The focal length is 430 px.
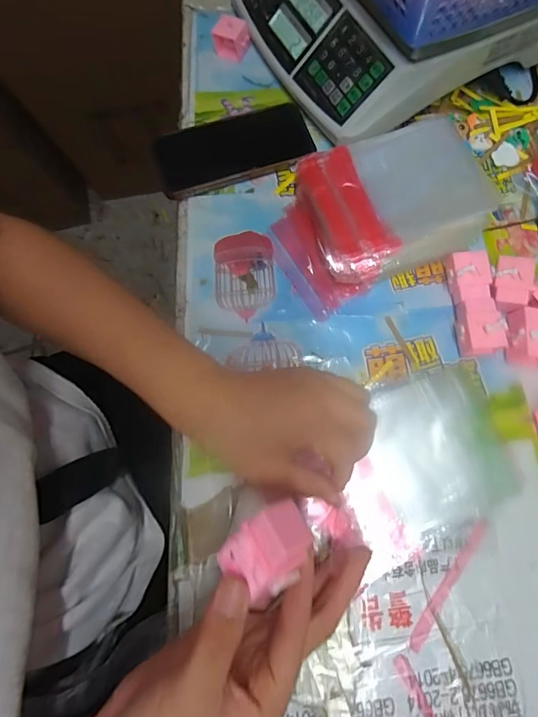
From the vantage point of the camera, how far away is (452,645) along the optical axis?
13.51 inches

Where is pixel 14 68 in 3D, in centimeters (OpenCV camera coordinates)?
(-48.2, -56.6, 81.2)

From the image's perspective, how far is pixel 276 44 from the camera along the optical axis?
1.393ft

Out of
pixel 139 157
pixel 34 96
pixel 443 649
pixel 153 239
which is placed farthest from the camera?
pixel 153 239

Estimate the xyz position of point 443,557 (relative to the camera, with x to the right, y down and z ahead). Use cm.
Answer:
(14.1, 15.1, 35.3)

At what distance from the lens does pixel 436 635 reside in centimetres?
34.6

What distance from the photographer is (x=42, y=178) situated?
1106mm

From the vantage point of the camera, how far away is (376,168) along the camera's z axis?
0.381 meters

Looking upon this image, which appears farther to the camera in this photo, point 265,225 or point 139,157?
point 139,157

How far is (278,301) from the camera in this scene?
40.6 centimetres

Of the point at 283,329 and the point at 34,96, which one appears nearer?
the point at 283,329

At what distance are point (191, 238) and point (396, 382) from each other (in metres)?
0.242

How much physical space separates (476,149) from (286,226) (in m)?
0.231

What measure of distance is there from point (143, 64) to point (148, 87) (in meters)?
0.067

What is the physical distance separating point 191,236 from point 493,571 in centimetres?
39.1

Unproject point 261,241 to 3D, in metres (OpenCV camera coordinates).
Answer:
(-0.005, -0.122, 0.419)

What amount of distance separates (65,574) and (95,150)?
98.5 centimetres

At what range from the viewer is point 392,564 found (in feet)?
1.171

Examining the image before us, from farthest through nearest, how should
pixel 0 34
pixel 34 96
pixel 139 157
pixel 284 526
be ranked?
pixel 139 157, pixel 34 96, pixel 0 34, pixel 284 526

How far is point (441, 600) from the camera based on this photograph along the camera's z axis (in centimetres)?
34.8

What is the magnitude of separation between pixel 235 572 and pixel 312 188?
313mm

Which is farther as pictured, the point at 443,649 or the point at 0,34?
the point at 0,34

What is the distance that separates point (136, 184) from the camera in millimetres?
1185
